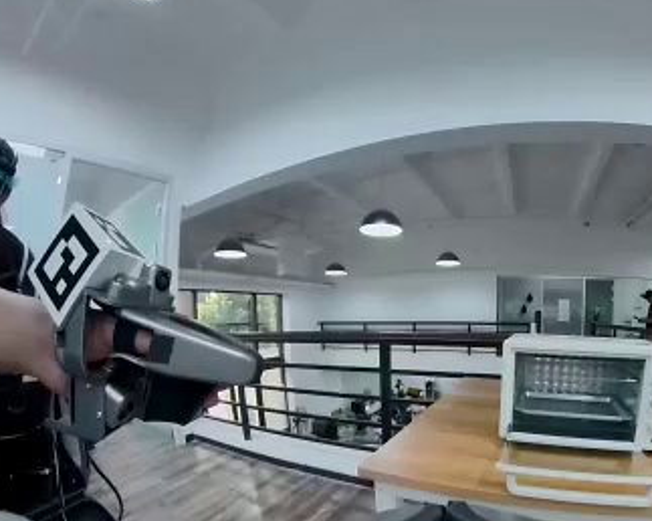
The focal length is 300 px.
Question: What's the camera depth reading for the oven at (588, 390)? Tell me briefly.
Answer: The oven at (588, 390) sits about 0.60 m away.

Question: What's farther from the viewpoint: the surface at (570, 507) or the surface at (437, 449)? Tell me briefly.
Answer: The surface at (437, 449) lies farther out.

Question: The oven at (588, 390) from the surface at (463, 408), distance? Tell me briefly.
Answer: That's roughly 0.43 m.

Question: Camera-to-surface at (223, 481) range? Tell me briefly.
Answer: The camera is 1.91 m from the surface at (223, 481).

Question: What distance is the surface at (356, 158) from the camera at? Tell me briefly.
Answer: Estimated at 2.18 m.

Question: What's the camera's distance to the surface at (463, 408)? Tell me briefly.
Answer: 0.87 m, roughly.

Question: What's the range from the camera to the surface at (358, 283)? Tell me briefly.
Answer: Maybe 6.72 m.

